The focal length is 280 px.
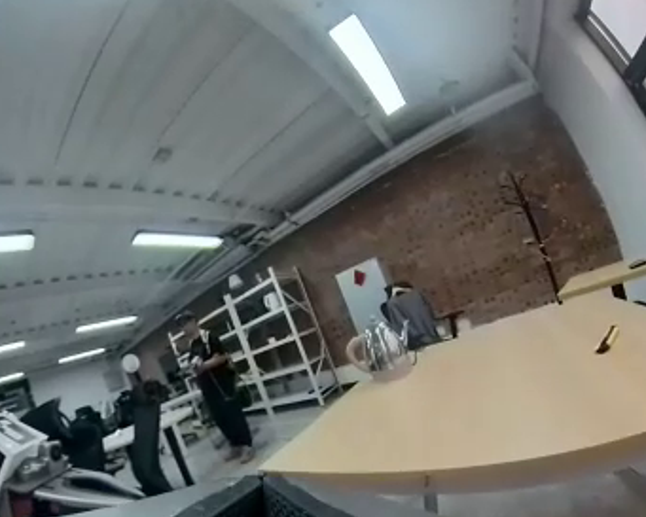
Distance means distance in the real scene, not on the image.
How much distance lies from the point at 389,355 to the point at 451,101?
2.795 metres

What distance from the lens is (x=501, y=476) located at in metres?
0.303

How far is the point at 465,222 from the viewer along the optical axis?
291.3 centimetres

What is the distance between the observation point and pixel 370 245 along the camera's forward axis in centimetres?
336.9

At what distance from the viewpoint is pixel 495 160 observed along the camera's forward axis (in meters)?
2.757

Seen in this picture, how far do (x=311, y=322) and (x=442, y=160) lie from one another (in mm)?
2349

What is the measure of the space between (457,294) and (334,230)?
155.5 centimetres

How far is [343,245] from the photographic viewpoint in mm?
3512

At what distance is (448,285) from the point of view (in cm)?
296.7

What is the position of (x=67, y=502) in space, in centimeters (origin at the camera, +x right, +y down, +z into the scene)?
(-20.3, 19.0, 11.4)

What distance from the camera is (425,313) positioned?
7.689 ft

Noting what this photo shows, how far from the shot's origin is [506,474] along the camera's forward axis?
30.0 centimetres

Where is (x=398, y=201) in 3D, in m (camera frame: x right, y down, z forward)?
(0.820, -0.623, 3.240)

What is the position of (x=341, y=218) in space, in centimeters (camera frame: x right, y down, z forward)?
(22.7, -47.2, 353.4)

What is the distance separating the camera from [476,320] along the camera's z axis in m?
2.813

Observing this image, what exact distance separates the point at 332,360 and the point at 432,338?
1.603 metres
